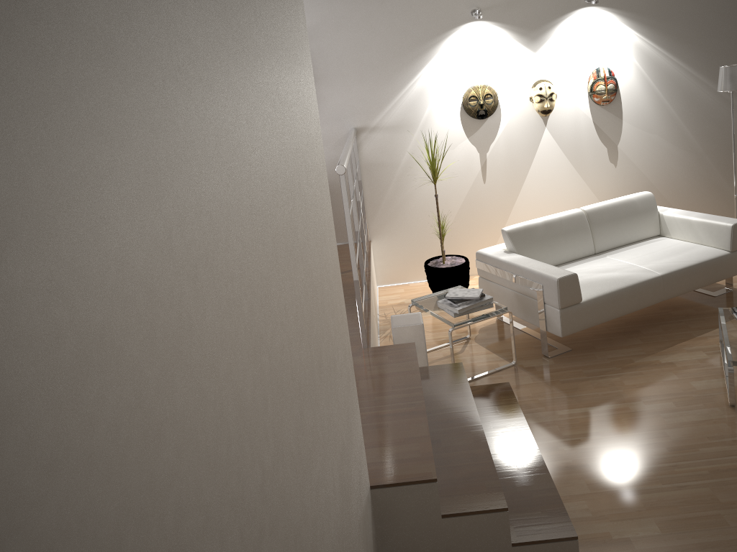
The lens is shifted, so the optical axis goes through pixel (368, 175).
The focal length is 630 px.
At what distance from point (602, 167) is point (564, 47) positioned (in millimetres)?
1137

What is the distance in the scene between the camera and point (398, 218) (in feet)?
18.9

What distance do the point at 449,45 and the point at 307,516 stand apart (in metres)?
4.85

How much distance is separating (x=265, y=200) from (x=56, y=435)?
67cm

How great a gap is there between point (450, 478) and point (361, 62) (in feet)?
12.3

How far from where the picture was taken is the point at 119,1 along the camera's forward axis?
1.66 ft

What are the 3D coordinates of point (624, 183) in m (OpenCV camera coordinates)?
(2.31, 0.08, 5.70)

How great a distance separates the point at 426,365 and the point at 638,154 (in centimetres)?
312

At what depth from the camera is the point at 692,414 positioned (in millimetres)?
3290

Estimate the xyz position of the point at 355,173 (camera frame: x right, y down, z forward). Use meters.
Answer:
(-0.10, -0.01, 4.90)

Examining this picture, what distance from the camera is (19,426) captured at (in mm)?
311

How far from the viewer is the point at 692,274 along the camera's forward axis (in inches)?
172

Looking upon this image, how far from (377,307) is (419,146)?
4.79 ft

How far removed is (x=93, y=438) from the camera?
382 mm

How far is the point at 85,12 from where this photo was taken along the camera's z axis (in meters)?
0.44

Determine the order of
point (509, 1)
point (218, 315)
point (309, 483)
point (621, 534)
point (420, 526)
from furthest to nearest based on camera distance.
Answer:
point (509, 1), point (621, 534), point (420, 526), point (309, 483), point (218, 315)

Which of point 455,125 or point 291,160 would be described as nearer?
point 291,160

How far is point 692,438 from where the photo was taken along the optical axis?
10.1 ft

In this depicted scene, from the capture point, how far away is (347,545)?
4.93ft

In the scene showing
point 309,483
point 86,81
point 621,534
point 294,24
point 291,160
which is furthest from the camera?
point 621,534

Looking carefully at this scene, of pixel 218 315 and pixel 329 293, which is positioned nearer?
pixel 218 315

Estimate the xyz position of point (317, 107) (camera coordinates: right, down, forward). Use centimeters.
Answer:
(-17, -22, 209)

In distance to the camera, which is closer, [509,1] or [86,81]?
[86,81]
